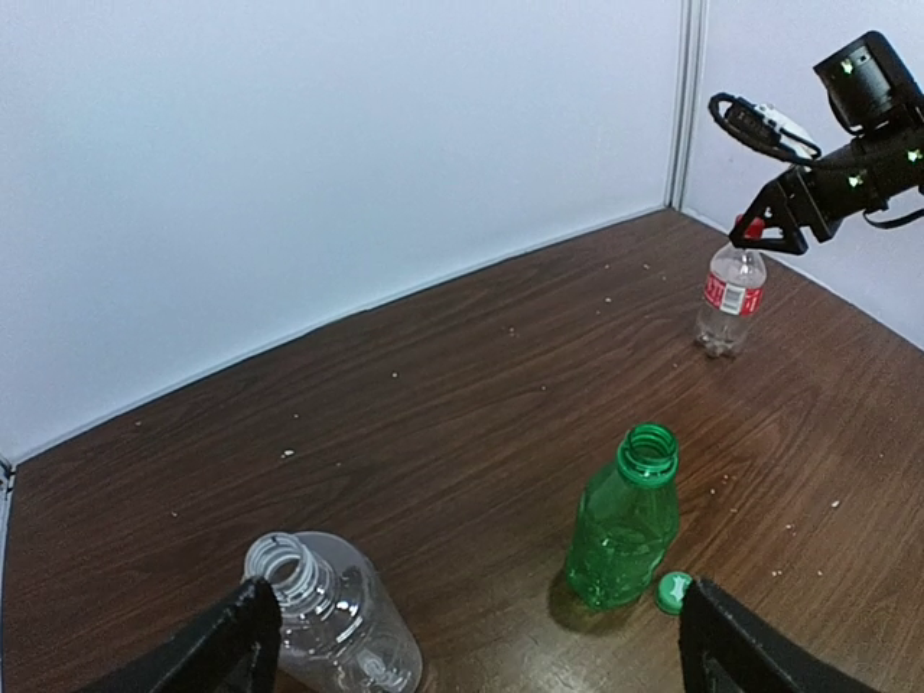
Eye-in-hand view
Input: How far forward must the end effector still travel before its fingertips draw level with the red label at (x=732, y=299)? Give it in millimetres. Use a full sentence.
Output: In the pointing direction, the distance still to close between the jaws and the red label at (x=732, y=299) is 366 millimetres.
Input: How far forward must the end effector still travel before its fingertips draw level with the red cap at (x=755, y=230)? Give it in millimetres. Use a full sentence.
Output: In the pointing direction, the distance still to close between the jaws and the red cap at (x=755, y=230) is 346 millimetres.
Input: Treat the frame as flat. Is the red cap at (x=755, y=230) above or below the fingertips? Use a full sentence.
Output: In the frame, the red cap at (x=755, y=230) is above the fingertips.
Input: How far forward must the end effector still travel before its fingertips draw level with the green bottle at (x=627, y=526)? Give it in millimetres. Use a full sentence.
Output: In the pointing direction, the distance still to close between the jaws and the green bottle at (x=627, y=526) is 116 millimetres.
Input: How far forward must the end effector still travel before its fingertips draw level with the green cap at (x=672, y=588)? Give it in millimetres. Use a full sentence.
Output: In the pointing direction, the distance still to close between the jaws and the green cap at (x=672, y=588) is 144 millimetres.
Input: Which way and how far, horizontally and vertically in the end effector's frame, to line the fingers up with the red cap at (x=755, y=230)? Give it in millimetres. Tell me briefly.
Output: You'd move 258 millimetres to the right and 38 millimetres up.
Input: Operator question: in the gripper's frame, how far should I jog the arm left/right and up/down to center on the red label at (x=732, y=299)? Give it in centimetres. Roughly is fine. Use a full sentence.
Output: The gripper should go 26 centimetres to the right and 4 centimetres down.
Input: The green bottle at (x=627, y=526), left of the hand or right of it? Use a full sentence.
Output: Relative to the gripper, the green bottle at (x=627, y=526) is on the right.
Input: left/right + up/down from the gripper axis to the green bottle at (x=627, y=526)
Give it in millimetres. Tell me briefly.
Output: It's 77 millimetres to the right and 87 millimetres down.
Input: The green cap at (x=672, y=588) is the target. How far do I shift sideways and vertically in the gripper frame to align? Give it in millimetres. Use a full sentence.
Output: Move the gripper 137 millimetres to the right and 182 millimetres down.
